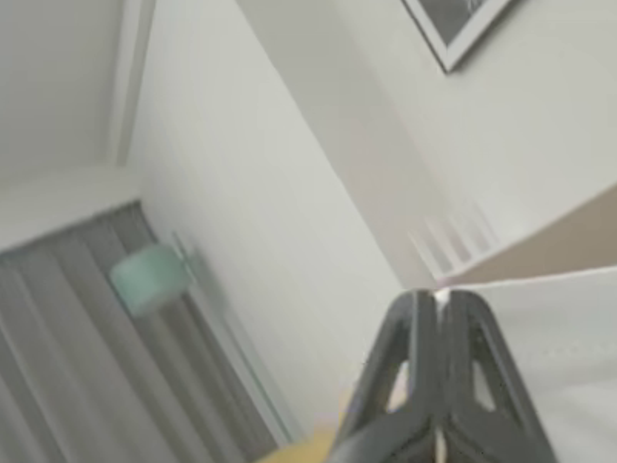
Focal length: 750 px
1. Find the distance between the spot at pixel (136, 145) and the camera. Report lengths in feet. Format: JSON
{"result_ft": 11.8}
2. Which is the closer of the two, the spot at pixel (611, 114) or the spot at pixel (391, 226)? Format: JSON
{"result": "spot at pixel (611, 114)"}
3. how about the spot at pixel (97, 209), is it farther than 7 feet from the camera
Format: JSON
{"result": true}
